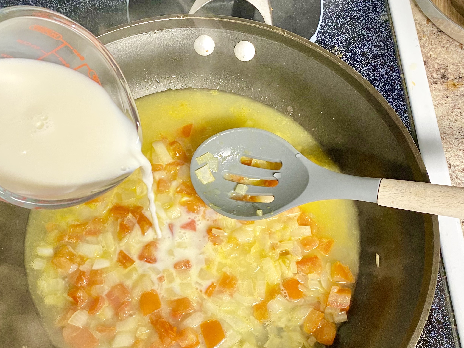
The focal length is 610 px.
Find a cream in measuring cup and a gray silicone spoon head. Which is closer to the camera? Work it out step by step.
Cream in measuring cup: pixel (47, 129), depth ≈ 29.8 cm
Gray silicone spoon head: pixel (266, 175), depth ≈ 37.3 cm
Depths: 29.8 < 37.3
Closer: cream in measuring cup
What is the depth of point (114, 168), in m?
0.316
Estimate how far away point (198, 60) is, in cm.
38.5
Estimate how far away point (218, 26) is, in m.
0.362
